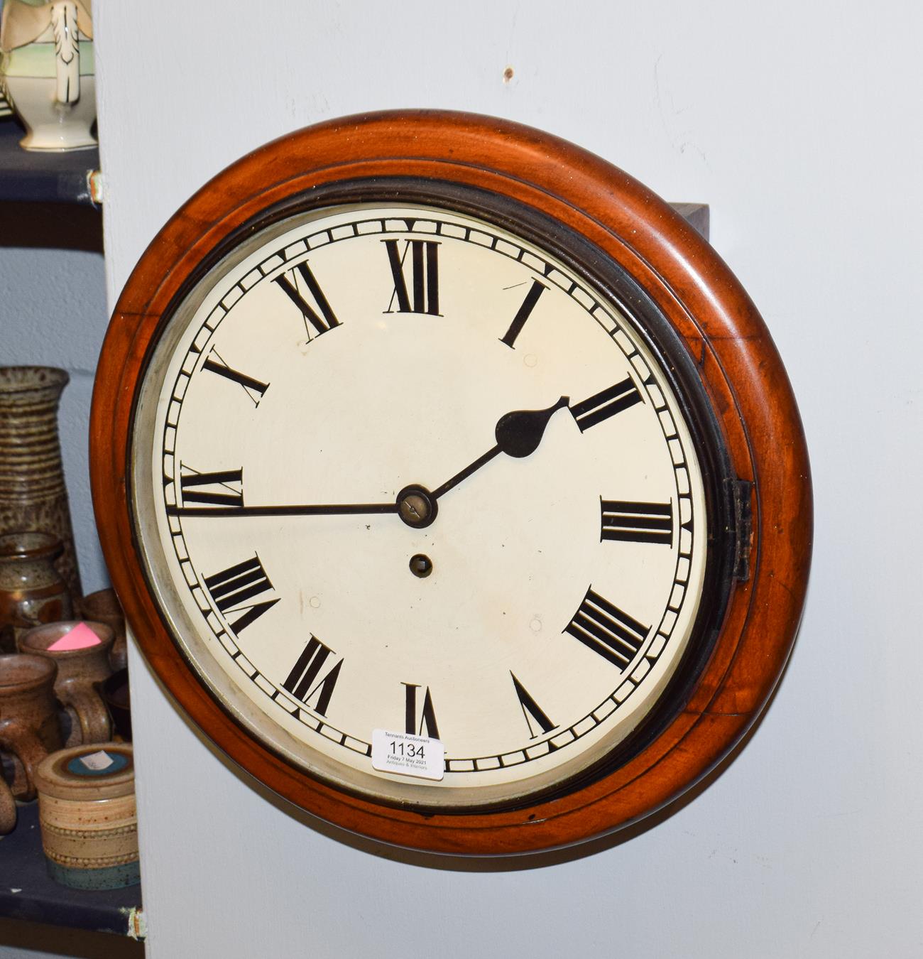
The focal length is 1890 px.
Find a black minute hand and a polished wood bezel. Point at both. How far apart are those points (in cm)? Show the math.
Black minute hand: pixel (287, 510), depth ≈ 98.1 cm
Polished wood bezel: pixel (688, 312), depth ≈ 89.1 cm
Gap in the image plane ≈ 21.9 cm
Depth gap = 98.1 − 89.1 = 9.0 cm
Distance = √(gap in the image plane² + depth gap²) = √(21.9² + 9.0²) = 23.7 cm
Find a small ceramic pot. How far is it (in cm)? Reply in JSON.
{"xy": [89, 815], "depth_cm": 113.1}
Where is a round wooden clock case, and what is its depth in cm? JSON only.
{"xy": [454, 479], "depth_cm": 94.6}
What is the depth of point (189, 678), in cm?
101.8
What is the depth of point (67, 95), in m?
1.142
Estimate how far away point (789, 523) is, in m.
0.903
